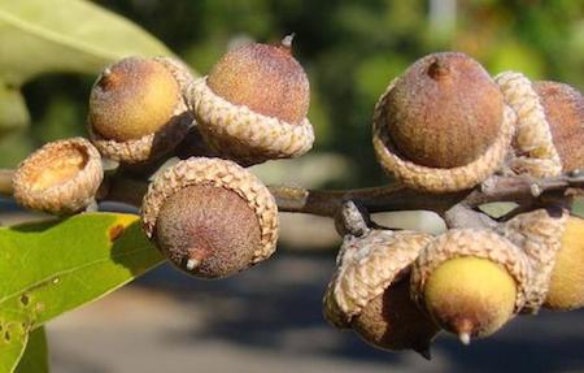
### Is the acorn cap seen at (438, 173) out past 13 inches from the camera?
no

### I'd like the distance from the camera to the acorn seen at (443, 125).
6.9 inches

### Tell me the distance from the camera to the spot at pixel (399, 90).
6.9 inches

